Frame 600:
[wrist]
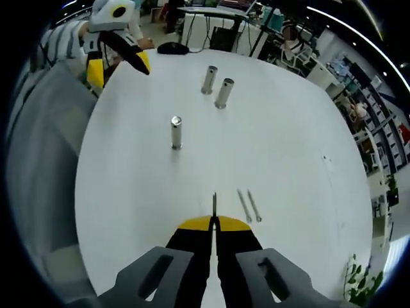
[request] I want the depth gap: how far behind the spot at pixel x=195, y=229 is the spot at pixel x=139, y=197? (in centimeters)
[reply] 8.6
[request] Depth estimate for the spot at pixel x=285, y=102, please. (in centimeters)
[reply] 35.0
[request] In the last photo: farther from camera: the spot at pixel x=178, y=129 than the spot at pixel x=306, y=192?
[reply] no
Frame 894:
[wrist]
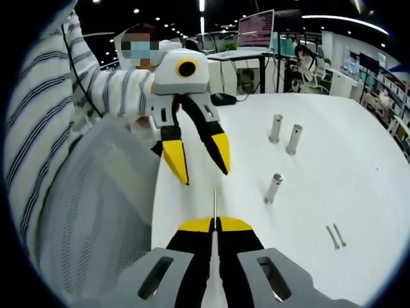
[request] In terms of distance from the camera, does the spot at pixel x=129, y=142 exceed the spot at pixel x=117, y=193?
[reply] yes
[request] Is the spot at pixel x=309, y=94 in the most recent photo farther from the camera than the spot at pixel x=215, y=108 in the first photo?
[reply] yes
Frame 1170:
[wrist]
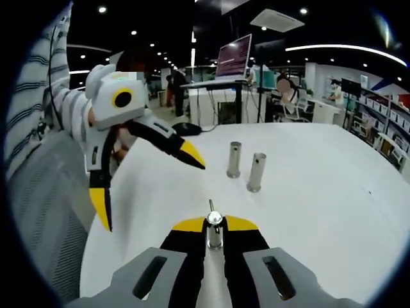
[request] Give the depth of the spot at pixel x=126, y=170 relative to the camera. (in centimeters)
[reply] 27.3
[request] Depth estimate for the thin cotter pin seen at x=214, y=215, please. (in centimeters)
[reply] 11.9
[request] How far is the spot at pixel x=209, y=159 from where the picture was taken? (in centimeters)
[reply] 30.8
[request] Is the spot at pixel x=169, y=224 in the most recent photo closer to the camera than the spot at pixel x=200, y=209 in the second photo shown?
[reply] yes
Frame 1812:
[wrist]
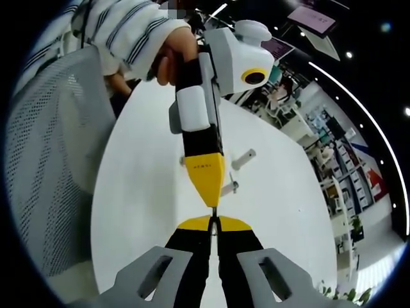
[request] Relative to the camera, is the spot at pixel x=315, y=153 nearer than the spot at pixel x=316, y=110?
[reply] yes
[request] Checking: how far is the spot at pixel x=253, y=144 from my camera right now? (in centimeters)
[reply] 45.6
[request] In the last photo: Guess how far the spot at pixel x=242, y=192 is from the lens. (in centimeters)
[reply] 30.2
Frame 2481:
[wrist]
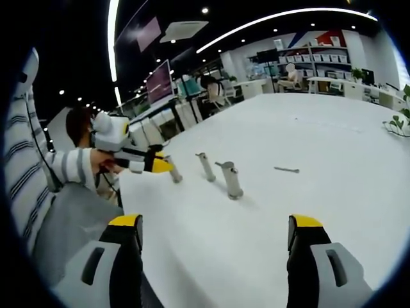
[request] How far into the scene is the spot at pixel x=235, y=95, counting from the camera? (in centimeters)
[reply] 346.9
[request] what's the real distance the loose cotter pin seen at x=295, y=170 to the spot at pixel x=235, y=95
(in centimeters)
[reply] 370.5
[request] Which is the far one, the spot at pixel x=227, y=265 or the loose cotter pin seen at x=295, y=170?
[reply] loose cotter pin seen at x=295, y=170
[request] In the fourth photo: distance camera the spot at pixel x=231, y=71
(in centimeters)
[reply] 11.2
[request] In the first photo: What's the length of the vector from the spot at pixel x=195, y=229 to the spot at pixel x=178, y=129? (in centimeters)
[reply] 12.2
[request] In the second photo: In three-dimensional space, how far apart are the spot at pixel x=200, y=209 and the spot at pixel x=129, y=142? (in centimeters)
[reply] 19.7
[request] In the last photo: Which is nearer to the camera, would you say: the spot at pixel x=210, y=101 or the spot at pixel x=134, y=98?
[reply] spot at pixel x=210, y=101
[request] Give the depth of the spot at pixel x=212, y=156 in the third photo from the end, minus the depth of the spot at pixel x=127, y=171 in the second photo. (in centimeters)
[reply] 9.5
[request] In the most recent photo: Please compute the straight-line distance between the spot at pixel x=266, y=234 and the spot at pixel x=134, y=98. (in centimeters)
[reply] 556.8
